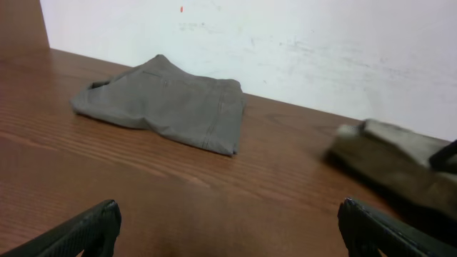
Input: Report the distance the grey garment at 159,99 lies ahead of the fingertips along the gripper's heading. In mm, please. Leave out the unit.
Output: 322
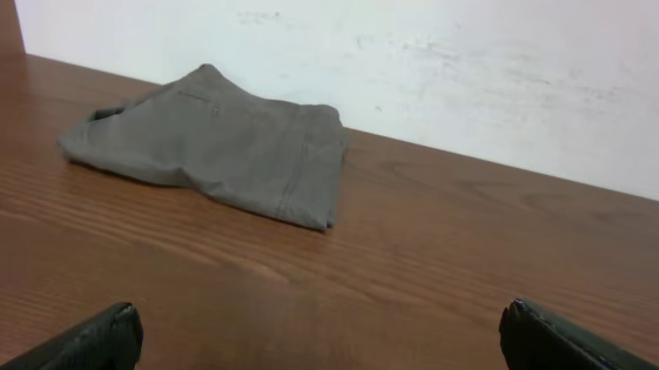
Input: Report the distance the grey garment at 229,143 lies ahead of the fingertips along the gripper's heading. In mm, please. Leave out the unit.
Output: 327
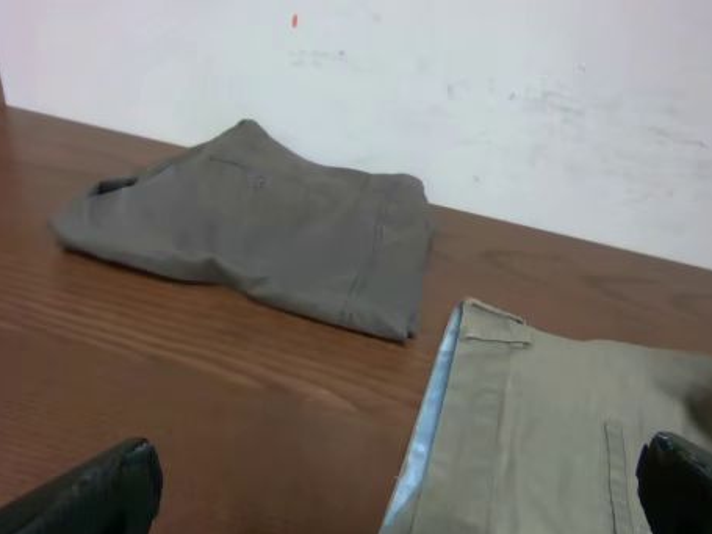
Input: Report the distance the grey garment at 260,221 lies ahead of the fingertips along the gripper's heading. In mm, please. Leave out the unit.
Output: 326
